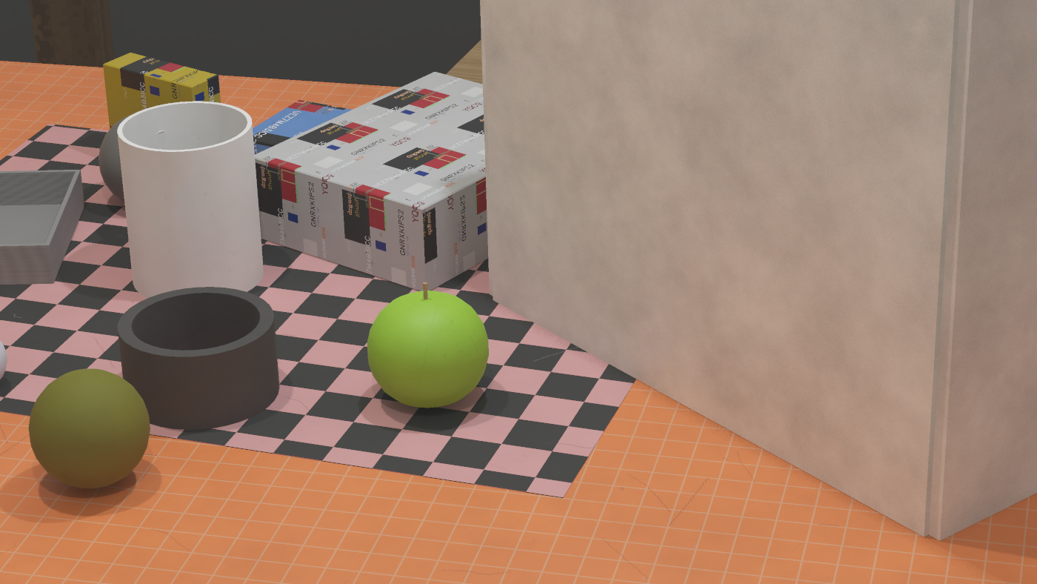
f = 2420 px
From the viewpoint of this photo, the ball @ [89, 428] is 4.3 ft away.
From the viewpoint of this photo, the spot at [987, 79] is 3.9 ft away.
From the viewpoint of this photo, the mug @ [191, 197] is 5.0 ft away.
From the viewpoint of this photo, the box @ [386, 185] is 5.2 ft away.
